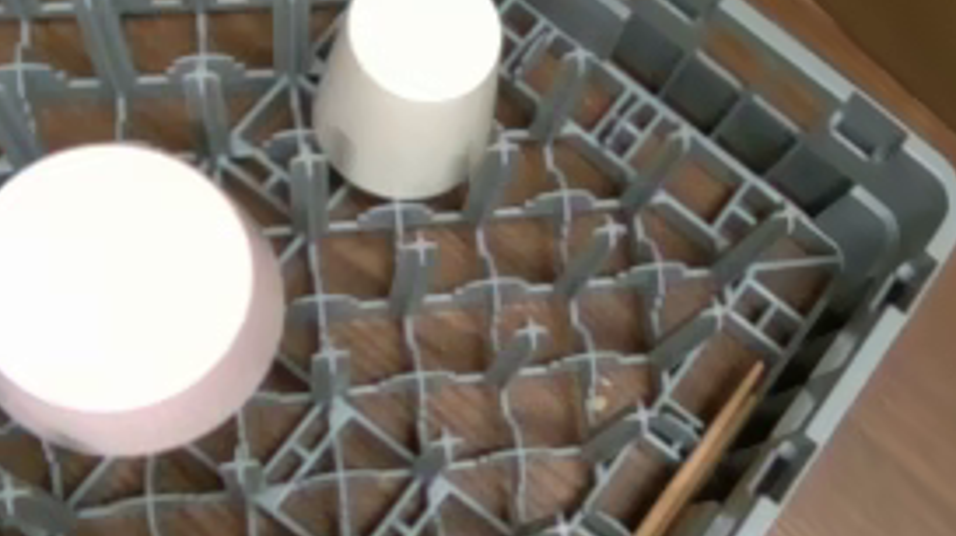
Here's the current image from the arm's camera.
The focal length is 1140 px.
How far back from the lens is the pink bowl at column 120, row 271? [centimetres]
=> I'd estimate 40.1 centimetres.
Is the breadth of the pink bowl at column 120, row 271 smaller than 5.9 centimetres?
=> No.
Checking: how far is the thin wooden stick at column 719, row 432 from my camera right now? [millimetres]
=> Roughly 509 millimetres from the viewpoint.
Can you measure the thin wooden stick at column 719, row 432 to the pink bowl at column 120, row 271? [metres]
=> Straight line: 0.258 metres.
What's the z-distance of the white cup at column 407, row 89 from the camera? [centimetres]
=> Estimated at 41.7 centimetres.
